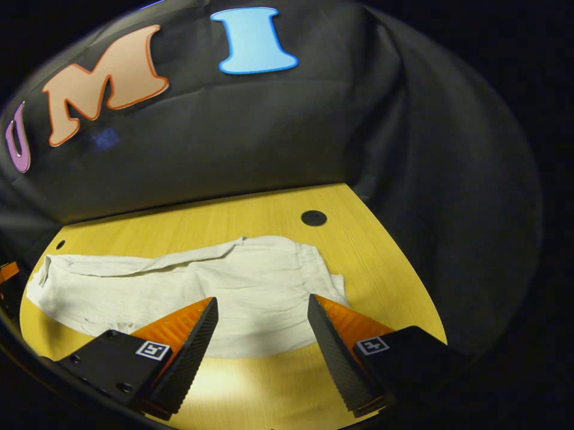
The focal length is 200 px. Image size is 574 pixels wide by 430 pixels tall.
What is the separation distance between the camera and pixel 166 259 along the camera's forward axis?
0.289 metres

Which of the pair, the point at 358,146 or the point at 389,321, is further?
the point at 358,146

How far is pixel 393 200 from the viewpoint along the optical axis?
0.529 meters

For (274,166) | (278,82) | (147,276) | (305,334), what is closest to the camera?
(305,334)

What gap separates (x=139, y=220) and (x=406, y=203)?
784 mm

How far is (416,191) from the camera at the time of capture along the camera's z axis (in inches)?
18.19

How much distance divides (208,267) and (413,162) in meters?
0.580

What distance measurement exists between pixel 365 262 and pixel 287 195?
0.280m

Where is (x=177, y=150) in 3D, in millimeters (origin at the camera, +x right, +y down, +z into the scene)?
(-244, -173, 363)

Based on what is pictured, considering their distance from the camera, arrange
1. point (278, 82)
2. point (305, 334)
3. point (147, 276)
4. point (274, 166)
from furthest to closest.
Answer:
point (274, 166) → point (278, 82) → point (147, 276) → point (305, 334)

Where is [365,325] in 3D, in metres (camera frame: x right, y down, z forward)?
(0.050, 0.073, 0.090)

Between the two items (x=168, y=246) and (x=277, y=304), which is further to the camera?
(x=168, y=246)

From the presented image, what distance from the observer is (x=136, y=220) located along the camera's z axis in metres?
0.416

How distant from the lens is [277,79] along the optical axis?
0.324 m

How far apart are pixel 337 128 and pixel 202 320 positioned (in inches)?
19.37

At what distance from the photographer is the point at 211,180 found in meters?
0.436

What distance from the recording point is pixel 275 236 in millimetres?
345

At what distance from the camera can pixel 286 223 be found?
1.323ft

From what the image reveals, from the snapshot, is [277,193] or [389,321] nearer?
[389,321]

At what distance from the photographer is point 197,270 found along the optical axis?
277 mm

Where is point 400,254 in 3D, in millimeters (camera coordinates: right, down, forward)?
(221, 82, 315)

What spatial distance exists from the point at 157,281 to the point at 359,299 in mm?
325

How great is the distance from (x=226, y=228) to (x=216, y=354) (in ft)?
0.938
